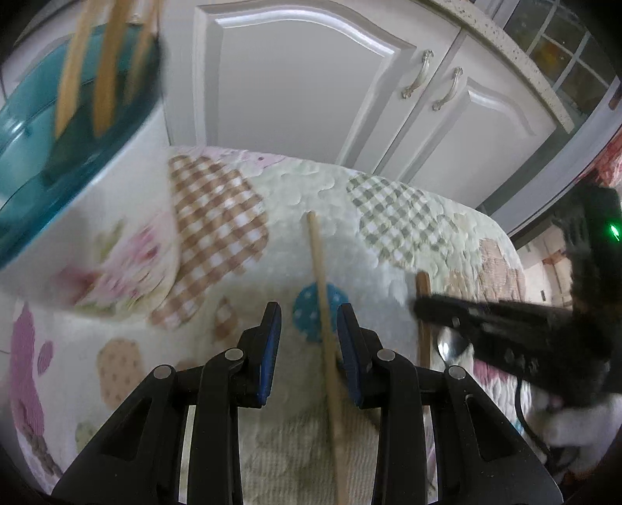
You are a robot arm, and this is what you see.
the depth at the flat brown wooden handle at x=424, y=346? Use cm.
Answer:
The depth is 15.9 centimeters.
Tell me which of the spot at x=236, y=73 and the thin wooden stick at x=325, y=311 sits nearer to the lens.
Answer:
That would be the thin wooden stick at x=325, y=311.
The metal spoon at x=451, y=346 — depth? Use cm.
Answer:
Depth: 15.9 centimeters.
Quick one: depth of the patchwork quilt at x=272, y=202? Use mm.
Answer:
Close to 184 millimeters.
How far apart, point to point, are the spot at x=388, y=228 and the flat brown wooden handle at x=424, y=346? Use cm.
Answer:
About 10.4 centimeters apart.
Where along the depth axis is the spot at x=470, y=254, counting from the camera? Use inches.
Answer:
The camera is 8.6 inches from the spot at x=470, y=254.
